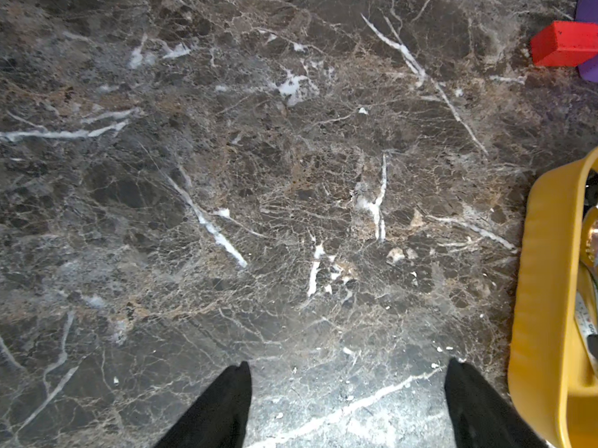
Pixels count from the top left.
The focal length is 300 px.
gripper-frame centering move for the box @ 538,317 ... 15.8 cm to the right, 9.6 cm down
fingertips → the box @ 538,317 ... 21.8 cm
